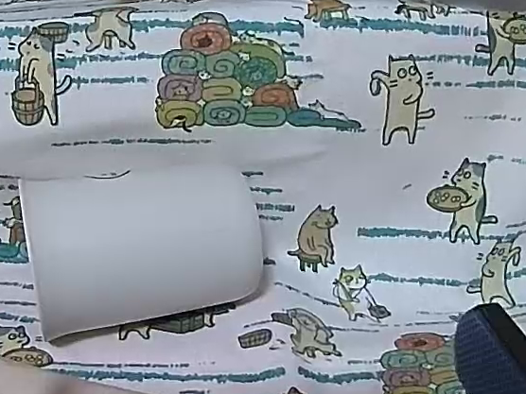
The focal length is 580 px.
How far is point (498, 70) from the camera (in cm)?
31.1
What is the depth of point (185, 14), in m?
0.304
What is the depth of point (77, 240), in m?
0.248
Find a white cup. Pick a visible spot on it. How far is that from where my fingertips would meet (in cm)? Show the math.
Where the fingertips would meet: pixel (220, 298), depth ≈ 12.9 cm
White cup: pixel (139, 245), depth ≈ 25.8 cm
Forward = object depth - fingertip depth = 25.8 - 12.9 = 12.9 cm
Right of the fingertips ≈ -3.5 cm
Down from the fingertips ≈ 1.2 cm
Straight-line distance = √(forward² + right² + down²) = √(12.9² + (-3.5)² + 1.2²) = 13.4 cm
